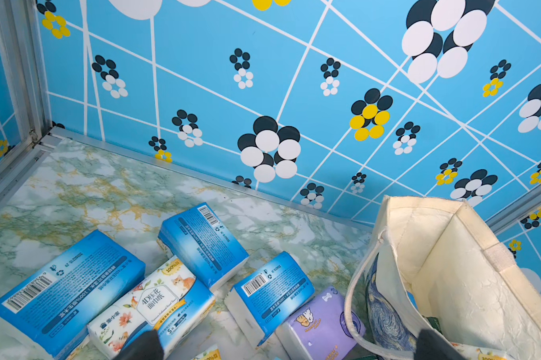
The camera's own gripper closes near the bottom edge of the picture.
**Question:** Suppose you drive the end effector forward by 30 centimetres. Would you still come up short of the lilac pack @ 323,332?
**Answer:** No.

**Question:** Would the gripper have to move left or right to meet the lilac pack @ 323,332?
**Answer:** Right.

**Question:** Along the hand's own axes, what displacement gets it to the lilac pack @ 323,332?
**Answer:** Right: 6.9 centimetres, down: 31.5 centimetres, forward: 24.4 centimetres.

